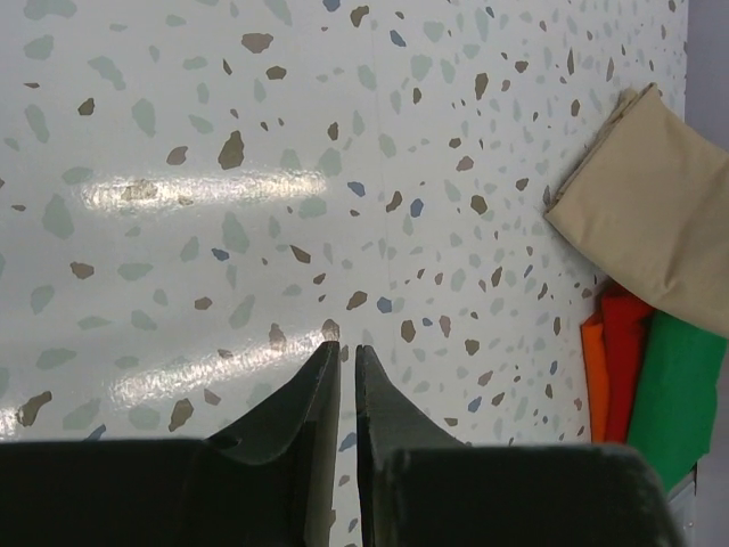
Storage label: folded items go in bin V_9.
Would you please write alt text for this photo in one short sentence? A dark gripper hovers over a speckled white surface with colourful folded cloths at the right edge.
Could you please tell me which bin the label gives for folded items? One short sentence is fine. The label says folded items go in bin V_9.
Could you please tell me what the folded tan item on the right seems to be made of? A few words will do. Soft woven fabric
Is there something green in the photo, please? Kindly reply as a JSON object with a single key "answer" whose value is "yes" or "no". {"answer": "yes"}
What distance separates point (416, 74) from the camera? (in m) Approx. 0.343 m
